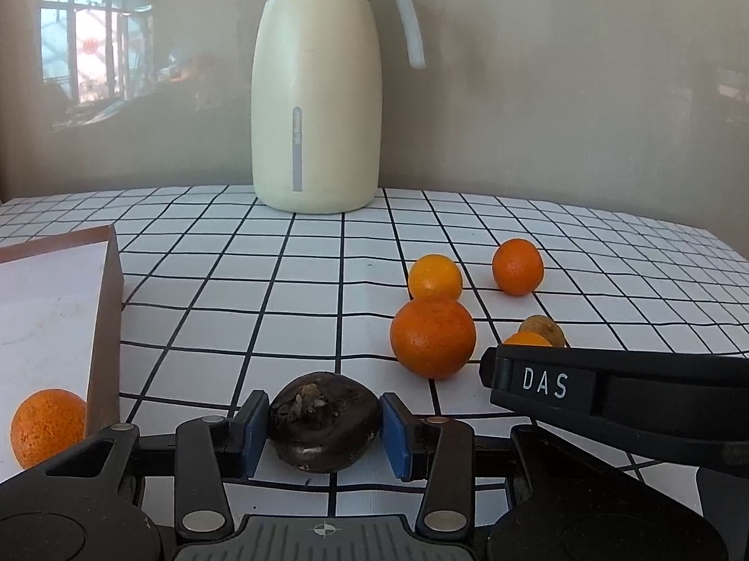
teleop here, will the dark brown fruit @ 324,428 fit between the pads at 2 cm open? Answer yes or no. No
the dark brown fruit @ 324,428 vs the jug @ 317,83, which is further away jug
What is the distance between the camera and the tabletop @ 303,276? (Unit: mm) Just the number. 284
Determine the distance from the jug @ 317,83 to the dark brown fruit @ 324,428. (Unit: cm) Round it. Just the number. 30
